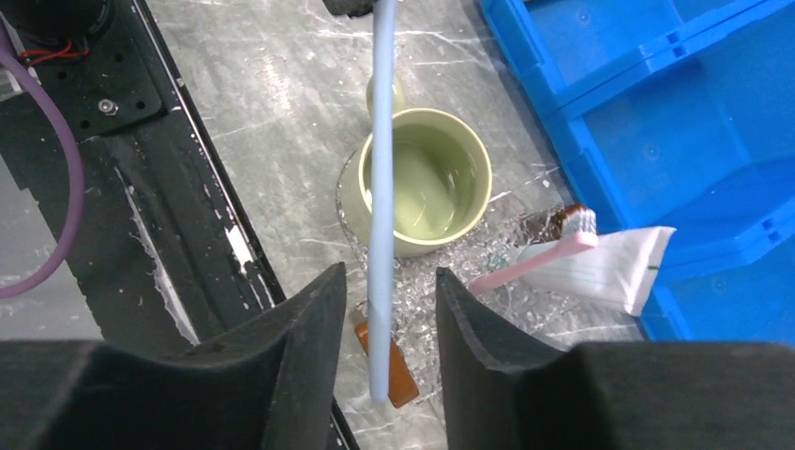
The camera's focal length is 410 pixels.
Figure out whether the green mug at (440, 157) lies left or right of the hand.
Right

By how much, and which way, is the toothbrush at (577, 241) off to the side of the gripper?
8.0 cm to the right

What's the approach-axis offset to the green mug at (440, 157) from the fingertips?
Roughly 17.0 cm

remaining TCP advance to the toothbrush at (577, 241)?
Roughly 2.5 cm

